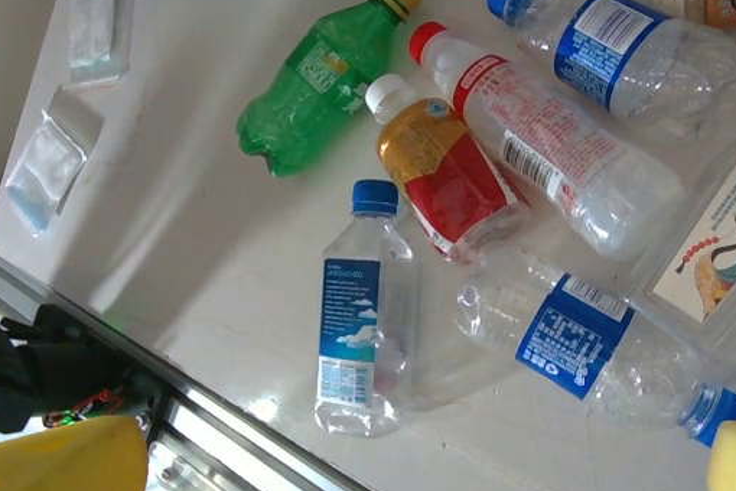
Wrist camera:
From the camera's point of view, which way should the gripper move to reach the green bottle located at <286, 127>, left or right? Left.
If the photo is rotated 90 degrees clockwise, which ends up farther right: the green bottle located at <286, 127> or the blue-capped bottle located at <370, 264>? The green bottle.
